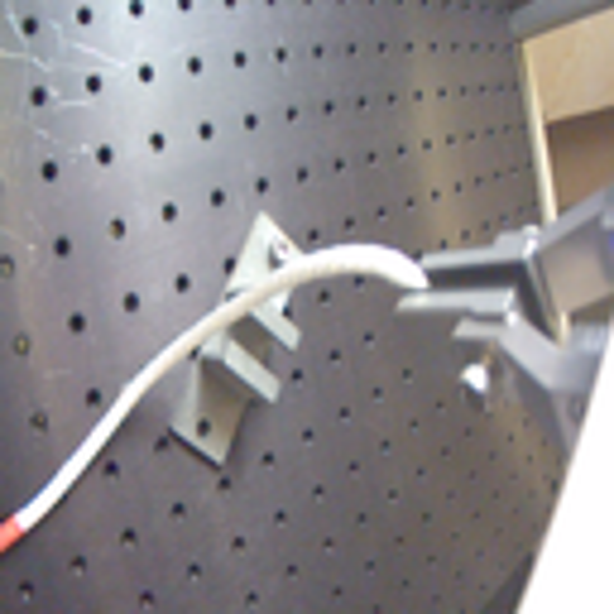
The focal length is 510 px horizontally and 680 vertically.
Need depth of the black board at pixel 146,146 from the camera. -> The camera depth at the black board at pixel 146,146 is 21.1 cm.
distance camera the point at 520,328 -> The distance between the camera and the point at 520,328 comes out to 10.1 cm.
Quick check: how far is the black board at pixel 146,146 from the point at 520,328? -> A straight line from the black board at pixel 146,146 to the point at 520,328 would be 17.1 cm long.
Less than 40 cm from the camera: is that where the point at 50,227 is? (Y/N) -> Y
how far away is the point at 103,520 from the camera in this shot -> The picture puts the point at 103,520 at a depth of 19.9 cm.
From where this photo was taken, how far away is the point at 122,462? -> Relative to the camera, the point at 122,462 sits at a depth of 20.5 cm.
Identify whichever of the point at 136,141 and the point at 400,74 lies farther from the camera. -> Given the point at 136,141 and the point at 400,74, the farther one from the lens is the point at 400,74.
